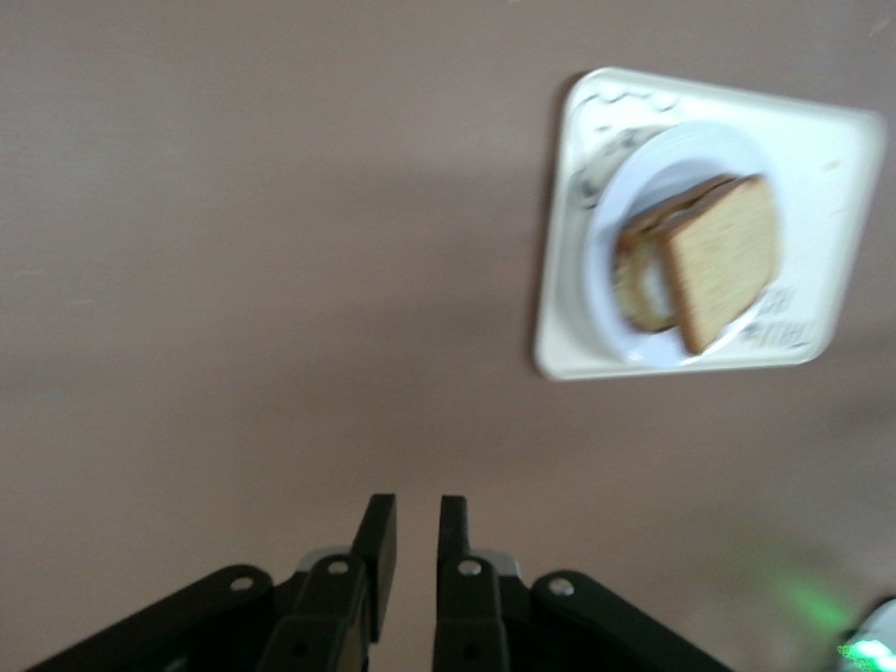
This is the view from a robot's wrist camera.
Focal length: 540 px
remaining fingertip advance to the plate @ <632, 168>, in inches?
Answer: Estimated 13.2in.
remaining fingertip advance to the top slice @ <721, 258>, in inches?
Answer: Estimated 12.6in.
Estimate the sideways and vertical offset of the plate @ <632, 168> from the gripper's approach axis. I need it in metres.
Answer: It's 0.169m to the right and 0.188m up.
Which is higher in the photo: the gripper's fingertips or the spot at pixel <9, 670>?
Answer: The gripper's fingertips are higher in the photo.
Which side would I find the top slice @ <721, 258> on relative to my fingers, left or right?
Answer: The top slice @ <721, 258>? right.
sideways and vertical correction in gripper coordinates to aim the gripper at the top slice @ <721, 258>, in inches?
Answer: Go 9.7in to the right and 4.3in up.
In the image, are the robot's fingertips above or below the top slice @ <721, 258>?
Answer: In the image, the robot's fingertips are below the top slice @ <721, 258>.
